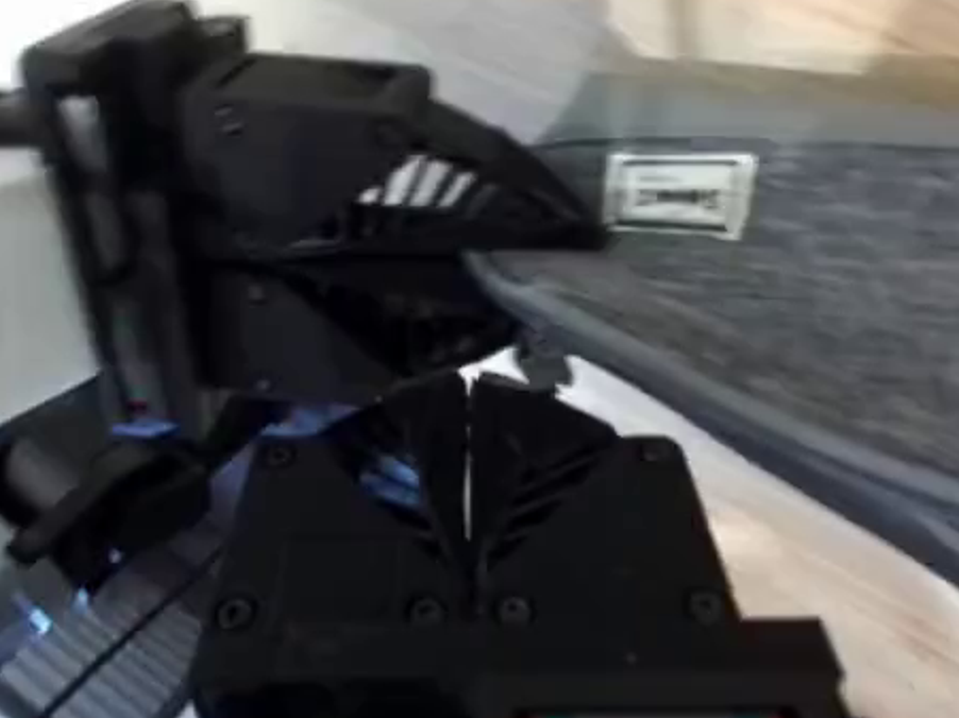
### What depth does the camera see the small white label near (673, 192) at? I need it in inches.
Its depth is about 7.7 in.

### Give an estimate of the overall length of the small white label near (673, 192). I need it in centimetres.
Probably 3.7 cm.

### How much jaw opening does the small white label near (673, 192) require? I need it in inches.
Around 0.8 in, I'd say.

